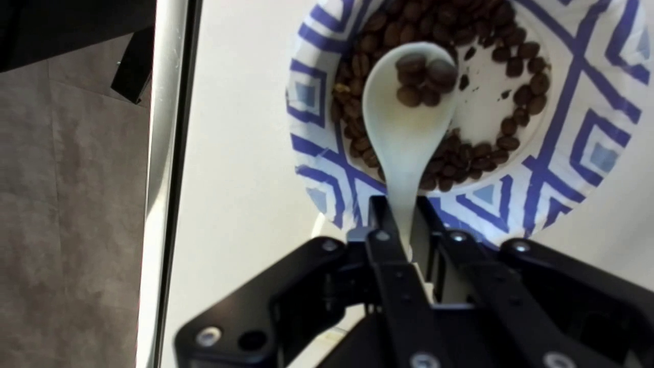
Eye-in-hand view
The picture puts the spot at (193,204) at a depth of 0.237 m.
The picture puts the spot at (85,128) at a depth of 1.161 m.
The picture puts the spot at (49,46) at a depth of 0.484 m.
The picture puts the spot at (392,156) at a depth of 0.156 m.
The picture puts the spot at (601,161) at a depth of 0.172 m.
The picture puts the spot at (372,262) at a depth of 0.109 m.
Seen from the camera, the spot at (473,272) lies at a depth of 0.101 m.
